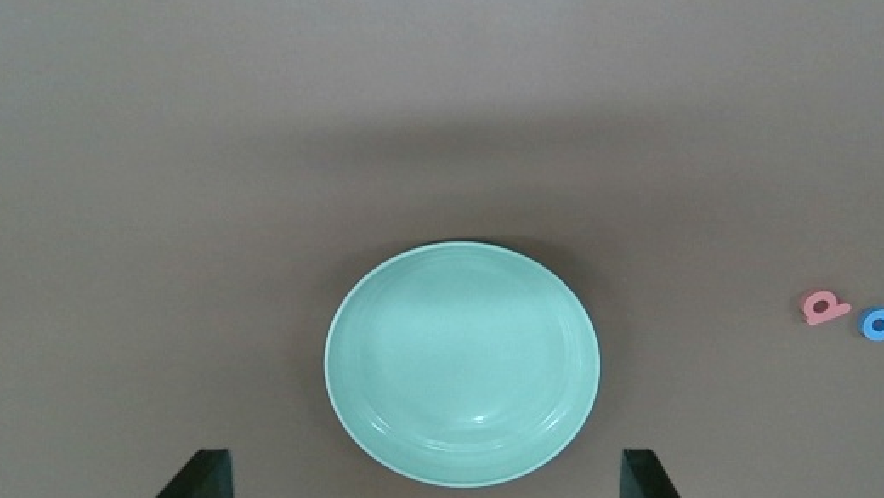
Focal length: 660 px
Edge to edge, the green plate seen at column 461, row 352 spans 19.8 cm.
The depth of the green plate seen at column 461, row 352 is 49.4 cm.
